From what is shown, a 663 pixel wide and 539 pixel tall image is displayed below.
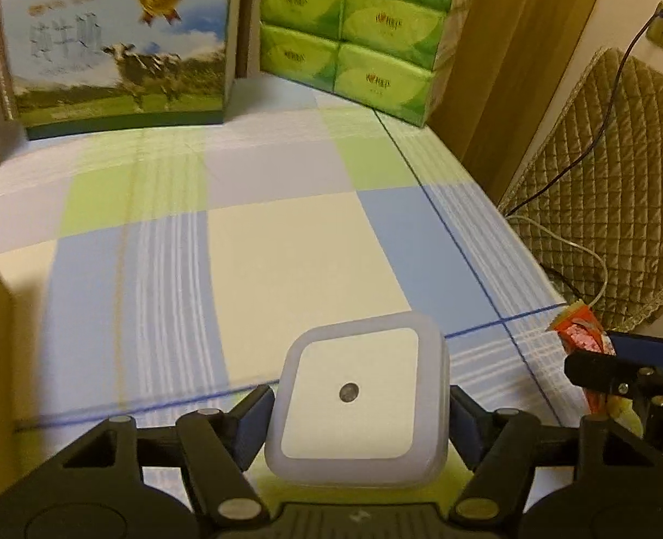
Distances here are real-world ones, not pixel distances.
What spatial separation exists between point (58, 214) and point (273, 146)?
242 mm

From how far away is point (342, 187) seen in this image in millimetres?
404

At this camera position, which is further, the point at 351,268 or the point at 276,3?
the point at 276,3

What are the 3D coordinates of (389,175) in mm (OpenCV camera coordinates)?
(62, -103, 429)

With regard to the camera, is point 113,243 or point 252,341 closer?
point 252,341

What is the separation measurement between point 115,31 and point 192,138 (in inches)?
6.31

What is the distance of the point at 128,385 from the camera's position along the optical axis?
9.59 inches

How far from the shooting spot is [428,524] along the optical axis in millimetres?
54

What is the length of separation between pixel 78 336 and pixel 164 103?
28.7 cm

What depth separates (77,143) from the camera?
1.329ft

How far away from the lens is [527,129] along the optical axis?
838mm

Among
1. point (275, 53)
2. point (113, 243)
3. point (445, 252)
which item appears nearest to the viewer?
point (113, 243)

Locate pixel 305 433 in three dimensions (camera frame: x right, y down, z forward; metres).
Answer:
(-0.009, 0.053, 0.125)

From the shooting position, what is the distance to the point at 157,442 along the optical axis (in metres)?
0.087

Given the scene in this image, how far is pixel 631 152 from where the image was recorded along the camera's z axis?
0.574 meters

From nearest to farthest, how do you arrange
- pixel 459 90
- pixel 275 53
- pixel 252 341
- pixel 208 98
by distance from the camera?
pixel 252 341 → pixel 208 98 → pixel 275 53 → pixel 459 90

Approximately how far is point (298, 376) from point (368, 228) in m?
0.244

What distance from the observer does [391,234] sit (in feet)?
1.214

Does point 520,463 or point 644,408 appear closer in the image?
point 520,463

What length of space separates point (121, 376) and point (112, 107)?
12.83 inches

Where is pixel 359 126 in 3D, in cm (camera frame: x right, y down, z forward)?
(3.3, -18.0, 49.0)

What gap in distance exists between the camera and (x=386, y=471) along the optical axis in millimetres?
106

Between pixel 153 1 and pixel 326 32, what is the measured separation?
9.26 inches
